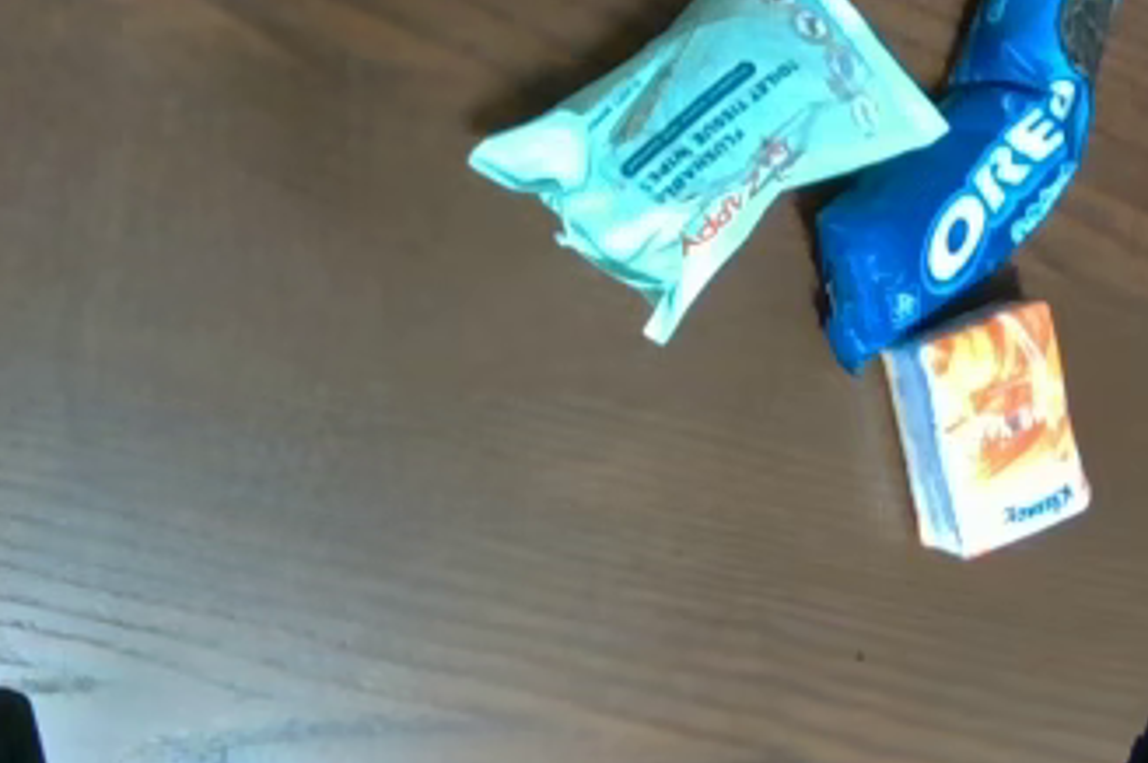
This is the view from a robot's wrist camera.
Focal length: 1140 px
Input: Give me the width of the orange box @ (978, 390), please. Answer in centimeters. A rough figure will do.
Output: around 5 cm
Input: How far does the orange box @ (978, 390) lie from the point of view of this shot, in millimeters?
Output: around 361 mm
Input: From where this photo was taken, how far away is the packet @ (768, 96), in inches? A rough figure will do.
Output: around 13 in
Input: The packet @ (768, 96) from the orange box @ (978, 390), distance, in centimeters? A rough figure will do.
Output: around 12 cm
